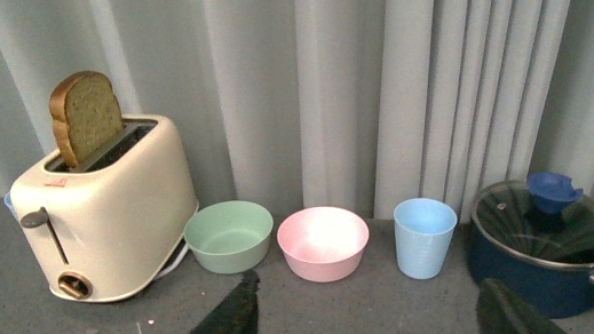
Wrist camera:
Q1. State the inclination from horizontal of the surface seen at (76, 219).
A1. 85 deg

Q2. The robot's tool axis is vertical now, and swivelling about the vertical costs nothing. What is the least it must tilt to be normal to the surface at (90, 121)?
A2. 90 deg

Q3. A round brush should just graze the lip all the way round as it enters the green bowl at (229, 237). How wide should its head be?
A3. 0.111m

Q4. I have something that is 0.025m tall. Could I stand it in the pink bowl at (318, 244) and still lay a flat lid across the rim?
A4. yep

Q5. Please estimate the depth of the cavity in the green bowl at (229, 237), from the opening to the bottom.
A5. 0.039m

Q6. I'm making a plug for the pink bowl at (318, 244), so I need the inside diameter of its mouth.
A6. 0.108m

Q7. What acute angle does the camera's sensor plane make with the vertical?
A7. 29 deg

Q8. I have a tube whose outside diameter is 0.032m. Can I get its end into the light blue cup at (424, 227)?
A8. yep

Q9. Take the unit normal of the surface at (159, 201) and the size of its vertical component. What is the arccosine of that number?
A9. 86 deg

